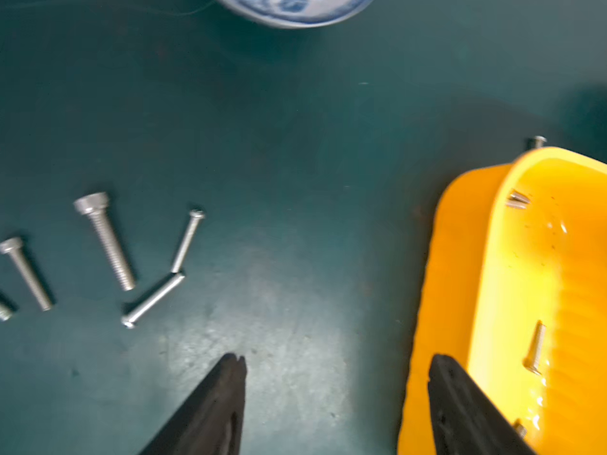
> How far does the hand need to go straight ahead to be even with the thin screw at (x=8, y=247)? Use cm.
~5.7 cm.
> Is the thin screw at (x=8, y=247) found on the right side of the jaws from the camera's view? Yes or no?
No.
